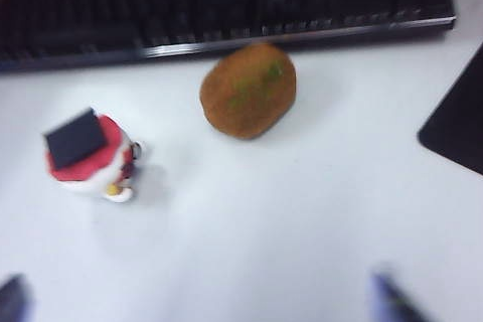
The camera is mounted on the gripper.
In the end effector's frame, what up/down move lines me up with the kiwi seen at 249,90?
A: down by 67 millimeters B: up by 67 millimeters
A
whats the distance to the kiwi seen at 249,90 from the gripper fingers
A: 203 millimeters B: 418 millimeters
A
